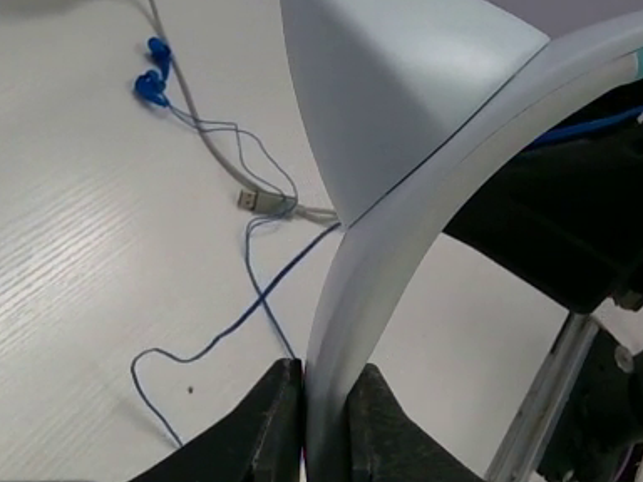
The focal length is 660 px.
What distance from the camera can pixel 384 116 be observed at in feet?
0.364

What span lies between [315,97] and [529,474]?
50.1 centimetres

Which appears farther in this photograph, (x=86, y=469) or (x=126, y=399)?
(x=126, y=399)

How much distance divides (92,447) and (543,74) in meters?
0.367

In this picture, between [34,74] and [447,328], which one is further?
[447,328]

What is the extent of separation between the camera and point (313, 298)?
517 mm

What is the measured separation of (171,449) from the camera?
1.354ft

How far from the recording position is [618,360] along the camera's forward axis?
62.0 cm

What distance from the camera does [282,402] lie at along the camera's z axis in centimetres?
11.3

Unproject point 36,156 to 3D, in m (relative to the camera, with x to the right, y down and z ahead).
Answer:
(-0.193, -0.056, 0.459)

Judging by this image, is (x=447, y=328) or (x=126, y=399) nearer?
(x=126, y=399)

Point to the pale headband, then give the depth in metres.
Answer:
(402, 218), 0.110 metres

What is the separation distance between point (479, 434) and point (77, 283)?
339mm

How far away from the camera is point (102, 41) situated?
0.529m

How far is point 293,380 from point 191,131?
0.430 m

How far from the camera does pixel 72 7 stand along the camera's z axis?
1.733 feet

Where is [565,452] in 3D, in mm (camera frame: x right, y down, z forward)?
(218, 189, 561)

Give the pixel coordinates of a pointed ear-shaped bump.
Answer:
(379, 76)

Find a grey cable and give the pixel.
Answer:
[188,101]

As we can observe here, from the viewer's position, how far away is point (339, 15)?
11.3 cm
